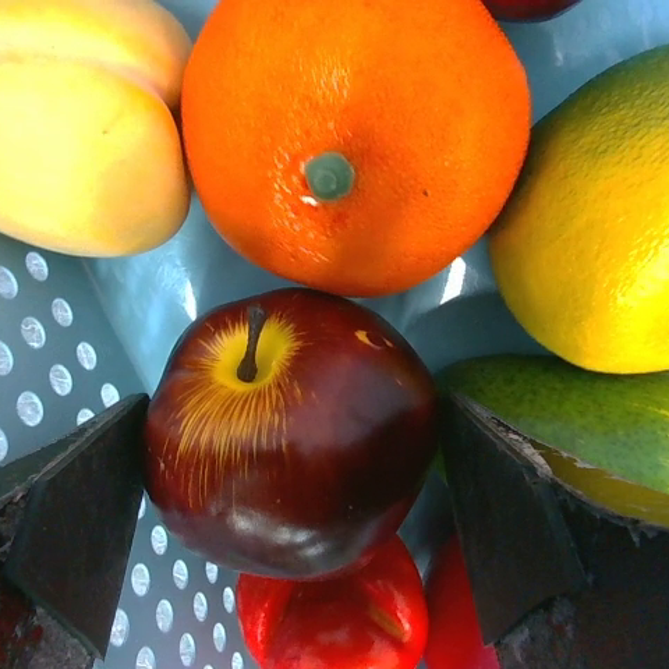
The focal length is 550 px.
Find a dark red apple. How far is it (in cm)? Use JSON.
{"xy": [287, 460], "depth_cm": 10.6}
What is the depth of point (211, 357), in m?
0.12
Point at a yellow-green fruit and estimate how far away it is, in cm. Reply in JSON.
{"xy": [629, 209], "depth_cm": 10.8}
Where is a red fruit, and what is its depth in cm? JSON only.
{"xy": [336, 613], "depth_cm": 15.4}
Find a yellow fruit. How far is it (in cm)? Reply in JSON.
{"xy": [50, 126], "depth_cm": 10.4}
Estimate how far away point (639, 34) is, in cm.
14.3
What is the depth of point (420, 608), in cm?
16.5
